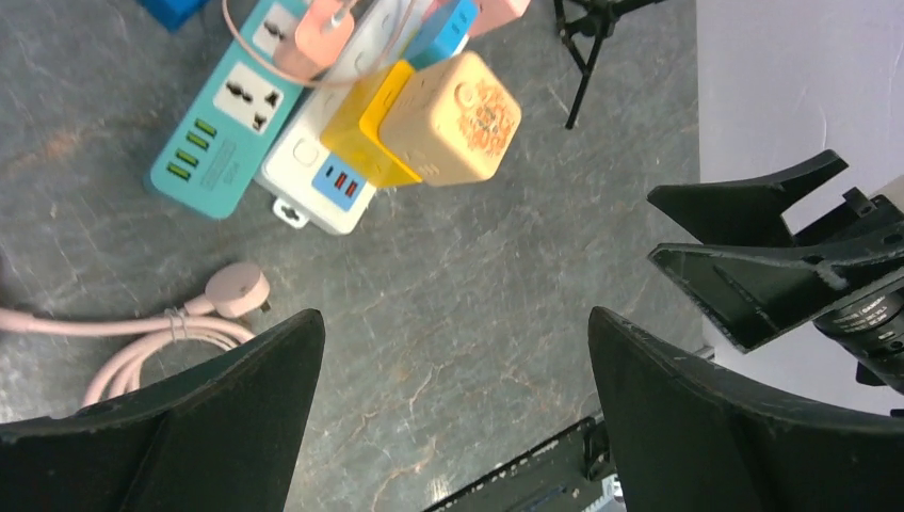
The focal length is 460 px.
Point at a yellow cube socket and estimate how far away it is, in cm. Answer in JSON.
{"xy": [350, 139], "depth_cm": 29.8}
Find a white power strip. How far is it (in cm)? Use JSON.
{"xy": [296, 157], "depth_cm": 31.3}
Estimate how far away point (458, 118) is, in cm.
25.2
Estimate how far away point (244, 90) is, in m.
0.290
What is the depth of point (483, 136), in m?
0.264
